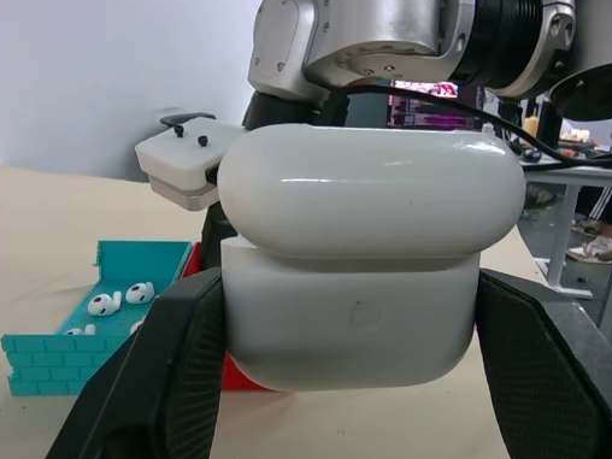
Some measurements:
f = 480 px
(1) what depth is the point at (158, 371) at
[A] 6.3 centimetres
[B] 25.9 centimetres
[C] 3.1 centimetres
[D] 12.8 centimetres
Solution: A
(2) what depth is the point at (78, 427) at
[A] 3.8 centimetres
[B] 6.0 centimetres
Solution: B
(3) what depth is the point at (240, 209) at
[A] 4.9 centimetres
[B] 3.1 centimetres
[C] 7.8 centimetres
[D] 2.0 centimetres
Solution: C
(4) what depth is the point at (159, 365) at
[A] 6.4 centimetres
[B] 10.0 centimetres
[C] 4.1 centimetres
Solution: A
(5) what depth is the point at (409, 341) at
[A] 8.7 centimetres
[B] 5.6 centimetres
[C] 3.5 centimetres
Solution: A
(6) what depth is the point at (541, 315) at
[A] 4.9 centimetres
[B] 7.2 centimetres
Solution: B
